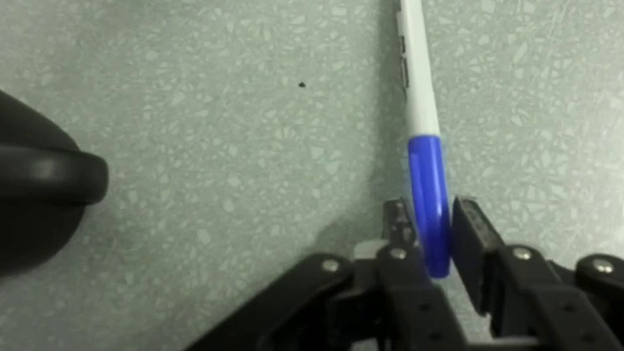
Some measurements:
**Question:** What's the depth of the spot at (347,42) in this frame? Report lengths in centimetres.
**Answer:** roughly 20.8 centimeters

**Question:** Find out if the spot at (373,22) is farther than 40 centimeters from the camera
Yes or no?
**Answer:** no

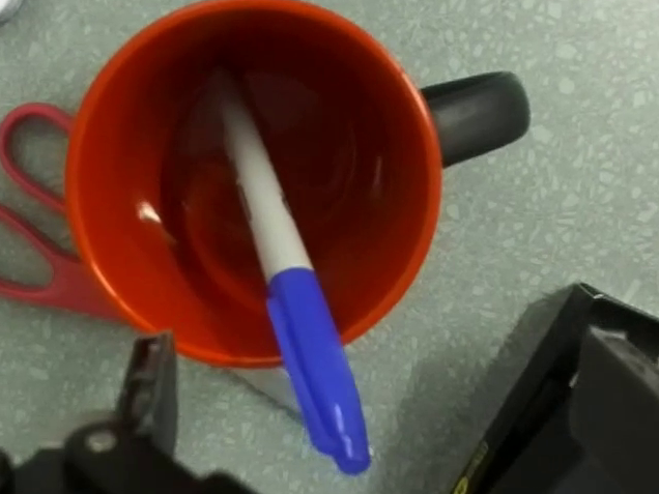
**Question:** What's the depth of the spot at (390,83) in this frame? Report lengths in centimetres.
**Answer:** roughly 17.8 centimeters

**Question:** Find out if the spot at (371,237) is farther than 10 centimeters from the camera
Yes or no?
**Answer:** yes

